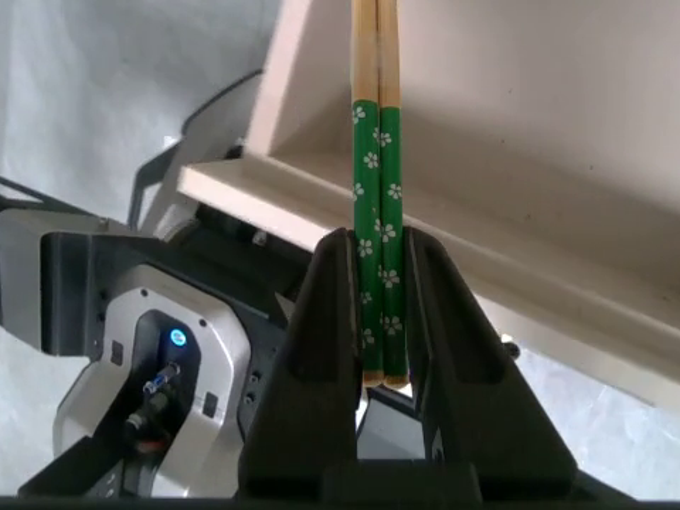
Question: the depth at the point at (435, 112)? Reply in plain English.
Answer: The camera is 40.2 cm from the point at (435, 112).

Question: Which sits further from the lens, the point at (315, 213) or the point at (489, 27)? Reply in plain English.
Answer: The point at (489, 27) is the more distant one.

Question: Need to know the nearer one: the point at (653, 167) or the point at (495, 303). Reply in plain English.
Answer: I'd say the point at (495, 303).

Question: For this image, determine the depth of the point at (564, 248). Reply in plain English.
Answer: The point at (564, 248) sits about 39.0 cm away.

